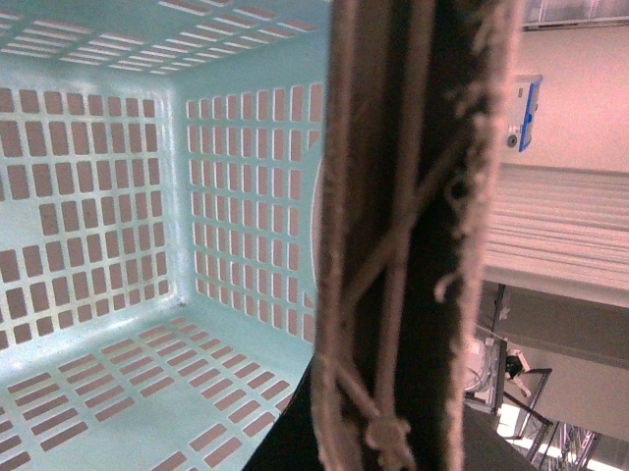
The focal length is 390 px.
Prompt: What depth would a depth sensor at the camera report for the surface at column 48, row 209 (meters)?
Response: About 0.264 metres.

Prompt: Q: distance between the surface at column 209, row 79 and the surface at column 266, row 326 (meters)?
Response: About 0.190 metres.

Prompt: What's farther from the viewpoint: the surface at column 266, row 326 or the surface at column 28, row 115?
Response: The surface at column 266, row 326.

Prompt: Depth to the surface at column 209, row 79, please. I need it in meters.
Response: About 0.280 metres.

